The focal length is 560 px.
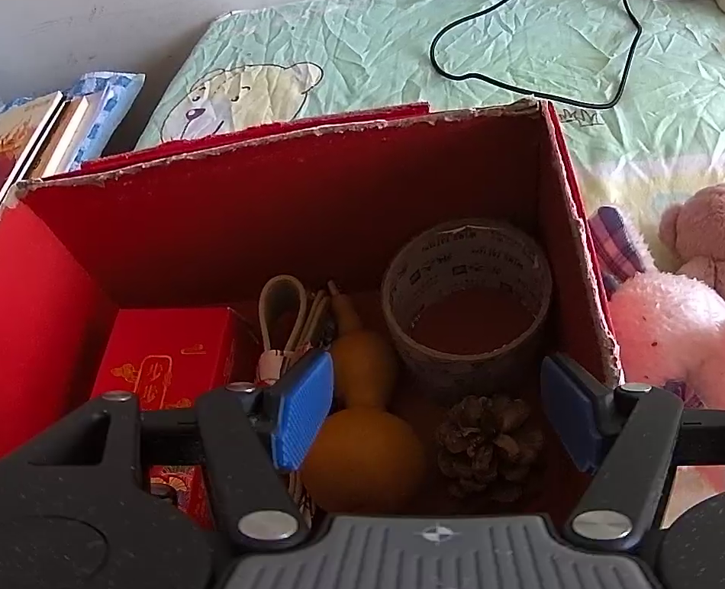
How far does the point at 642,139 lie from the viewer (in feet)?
1.195

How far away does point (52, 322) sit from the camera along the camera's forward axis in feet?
1.020

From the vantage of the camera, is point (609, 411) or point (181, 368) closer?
point (609, 411)

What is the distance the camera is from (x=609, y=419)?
0.092 metres

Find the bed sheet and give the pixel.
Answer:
[515, 55]

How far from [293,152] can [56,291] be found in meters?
0.182

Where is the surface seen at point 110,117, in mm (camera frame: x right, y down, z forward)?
(-291, -188, 580)

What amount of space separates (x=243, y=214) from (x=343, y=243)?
2.21 inches

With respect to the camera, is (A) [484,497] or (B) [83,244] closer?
(A) [484,497]

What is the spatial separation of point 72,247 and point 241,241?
11.8cm

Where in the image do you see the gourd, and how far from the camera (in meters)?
(362, 413), 0.253 meters

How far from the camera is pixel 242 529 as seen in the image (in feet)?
0.198

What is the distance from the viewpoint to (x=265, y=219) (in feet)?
0.964

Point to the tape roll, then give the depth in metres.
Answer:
(467,307), 0.323 metres

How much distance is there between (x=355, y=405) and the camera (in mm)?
273

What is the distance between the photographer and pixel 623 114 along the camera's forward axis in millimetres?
381

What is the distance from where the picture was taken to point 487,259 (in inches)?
12.06

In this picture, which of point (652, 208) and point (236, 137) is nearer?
point (236, 137)

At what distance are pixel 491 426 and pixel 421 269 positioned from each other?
0.317ft

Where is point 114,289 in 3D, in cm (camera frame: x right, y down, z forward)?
(-16.9, 0.1, 36.2)
